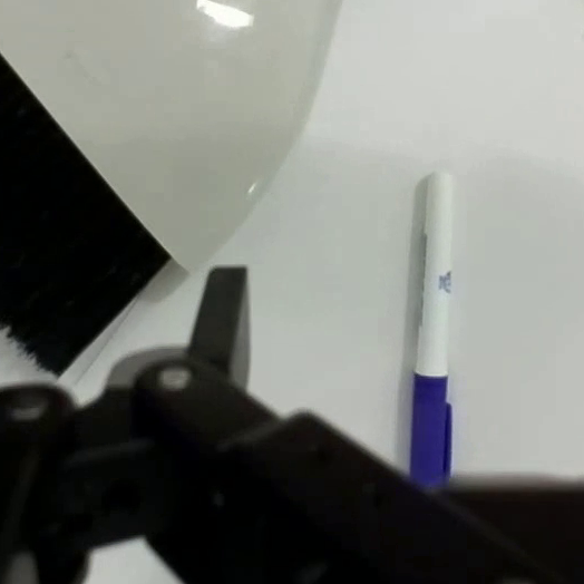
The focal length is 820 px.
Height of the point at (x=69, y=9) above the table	24 millimetres.
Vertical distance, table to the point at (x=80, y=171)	18 millimetres.
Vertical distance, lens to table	299 millimetres.
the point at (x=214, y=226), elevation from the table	16 millimetres.
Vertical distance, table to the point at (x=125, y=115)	24 millimetres.
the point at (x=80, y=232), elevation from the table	17 millimetres.
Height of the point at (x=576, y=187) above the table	0 millimetres.
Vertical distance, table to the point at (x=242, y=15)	19 millimetres.
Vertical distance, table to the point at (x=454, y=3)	0 millimetres.
